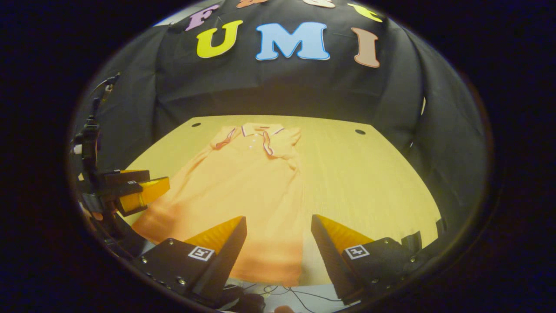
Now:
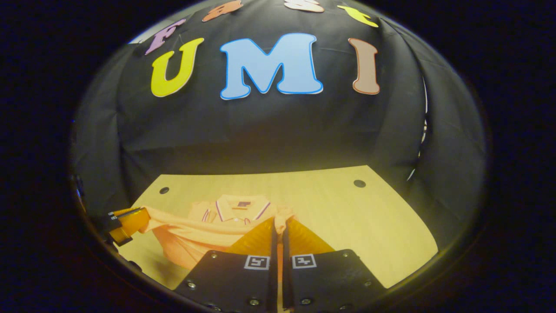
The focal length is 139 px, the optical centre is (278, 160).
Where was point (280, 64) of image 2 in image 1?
[300, 40]
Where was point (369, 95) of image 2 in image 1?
[370, 67]
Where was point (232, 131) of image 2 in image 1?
[262, 81]
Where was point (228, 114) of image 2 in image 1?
[260, 70]
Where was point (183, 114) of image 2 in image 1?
[225, 69]
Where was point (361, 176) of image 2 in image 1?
[363, 128]
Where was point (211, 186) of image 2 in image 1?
[238, 121]
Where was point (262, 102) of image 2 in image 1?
[286, 63]
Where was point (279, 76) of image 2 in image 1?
[299, 48]
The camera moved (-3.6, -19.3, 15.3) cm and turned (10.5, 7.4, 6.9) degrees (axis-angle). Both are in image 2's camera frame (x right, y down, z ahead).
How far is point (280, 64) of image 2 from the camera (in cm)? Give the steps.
Match in image 1: (300, 40)
Lens distortion: too large to triangulate
Depth ≈ 35.5 cm
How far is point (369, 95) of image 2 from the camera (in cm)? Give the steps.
Match in image 1: (370, 67)
Lens distortion: too large to triangulate
Depth ≈ 41.3 cm
